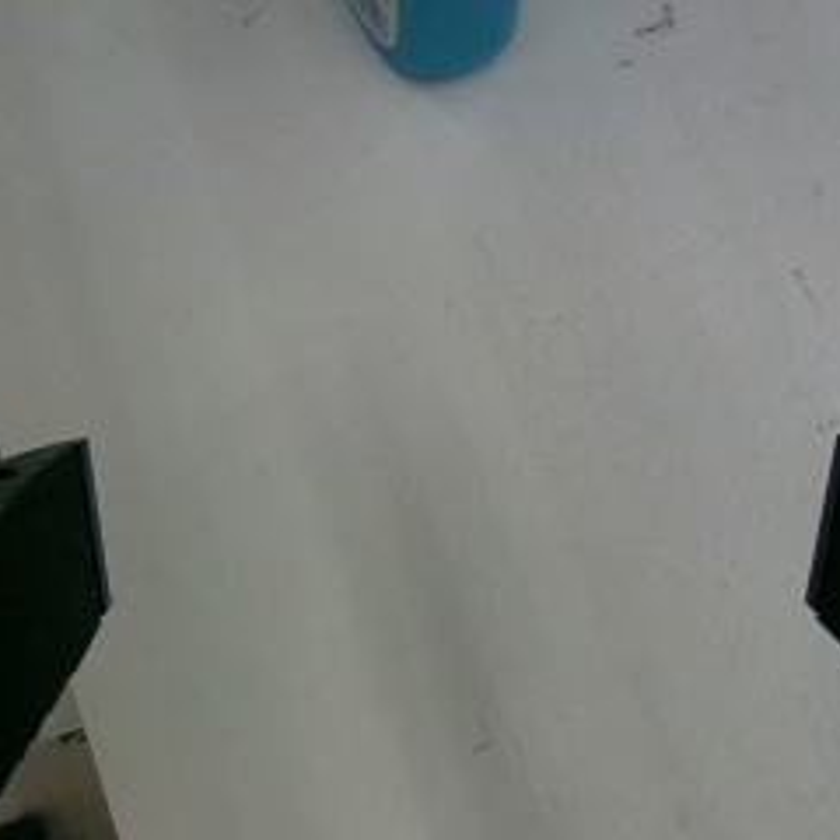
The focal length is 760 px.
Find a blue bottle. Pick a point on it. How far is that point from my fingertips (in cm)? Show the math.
Where the fingertips would meet: pixel (433, 463), depth ≈ 11.2 cm
Blue bottle: pixel (439, 36), depth ≈ 22.1 cm
Ahead = object depth − fingertip depth = 22.1 − 11.2 = 10.9 cm
Right of the fingertips ≈ 1.0 cm
Down from the fingertips ≈ -11.8 cm
Total distance = √(ahead² + right² + down²) = √(10.9² + 1.0² + (-11.8)²) = 16.1 cm
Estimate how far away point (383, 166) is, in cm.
23.9
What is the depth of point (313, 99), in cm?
24.6
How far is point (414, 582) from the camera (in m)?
0.212
